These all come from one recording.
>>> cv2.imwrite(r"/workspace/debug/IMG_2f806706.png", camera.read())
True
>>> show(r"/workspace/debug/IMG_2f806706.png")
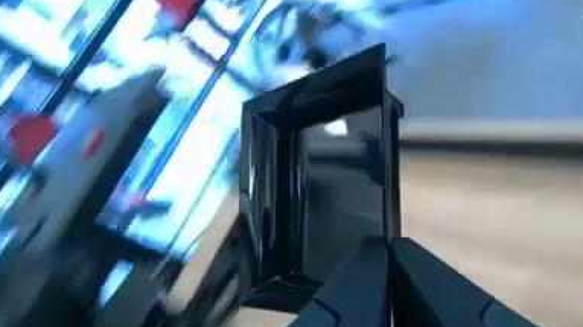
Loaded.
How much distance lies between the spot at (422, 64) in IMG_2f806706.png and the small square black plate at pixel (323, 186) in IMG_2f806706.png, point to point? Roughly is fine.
roughly 2.2 m
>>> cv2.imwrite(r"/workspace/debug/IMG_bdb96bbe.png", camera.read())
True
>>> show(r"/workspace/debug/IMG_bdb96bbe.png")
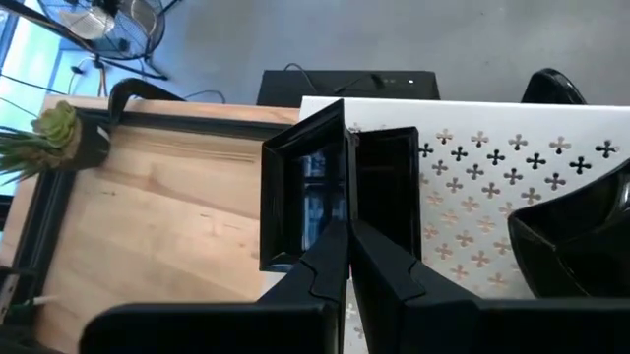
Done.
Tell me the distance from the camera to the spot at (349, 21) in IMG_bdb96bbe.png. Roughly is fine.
roughly 1.4 m
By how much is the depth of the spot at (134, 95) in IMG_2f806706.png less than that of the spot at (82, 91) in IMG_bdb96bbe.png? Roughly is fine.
1.0 m
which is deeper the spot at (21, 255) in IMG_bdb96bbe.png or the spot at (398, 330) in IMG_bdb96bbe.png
the spot at (21, 255) in IMG_bdb96bbe.png
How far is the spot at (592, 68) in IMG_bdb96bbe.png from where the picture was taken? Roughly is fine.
roughly 1.0 m
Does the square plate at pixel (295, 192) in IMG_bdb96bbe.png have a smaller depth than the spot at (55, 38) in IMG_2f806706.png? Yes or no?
yes
